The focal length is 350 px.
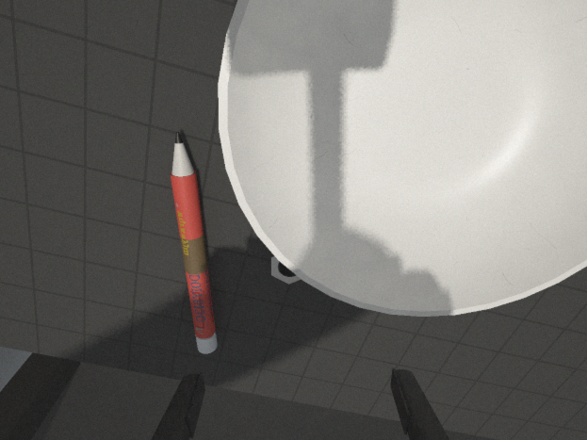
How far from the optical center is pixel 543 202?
15.6cm

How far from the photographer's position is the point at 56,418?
5.087ft

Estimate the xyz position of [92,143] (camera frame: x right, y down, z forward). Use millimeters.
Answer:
(-94, -36, 166)

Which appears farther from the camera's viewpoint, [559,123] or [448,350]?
[448,350]

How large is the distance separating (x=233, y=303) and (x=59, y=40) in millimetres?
152

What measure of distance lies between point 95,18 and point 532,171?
19.6cm

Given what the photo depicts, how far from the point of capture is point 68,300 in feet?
0.688

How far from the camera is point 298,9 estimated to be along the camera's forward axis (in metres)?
0.121

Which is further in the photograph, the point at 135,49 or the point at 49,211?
the point at 49,211

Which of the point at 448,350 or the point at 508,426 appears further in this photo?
the point at 508,426

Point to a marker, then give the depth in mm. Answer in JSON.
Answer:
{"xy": [193, 246], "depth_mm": 178}

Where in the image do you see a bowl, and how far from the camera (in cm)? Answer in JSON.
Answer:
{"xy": [415, 141], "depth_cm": 16.0}

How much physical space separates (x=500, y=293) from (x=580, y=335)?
11.8 cm

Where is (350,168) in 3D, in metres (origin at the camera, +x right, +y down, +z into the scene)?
(0.027, -0.024, 0.166)

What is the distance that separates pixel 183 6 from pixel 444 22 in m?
0.103

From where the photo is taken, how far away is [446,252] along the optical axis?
0.167 metres

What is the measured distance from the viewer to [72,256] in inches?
7.69

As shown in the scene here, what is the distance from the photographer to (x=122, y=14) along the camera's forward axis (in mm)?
141

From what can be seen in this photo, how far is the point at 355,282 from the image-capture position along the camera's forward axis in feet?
0.516
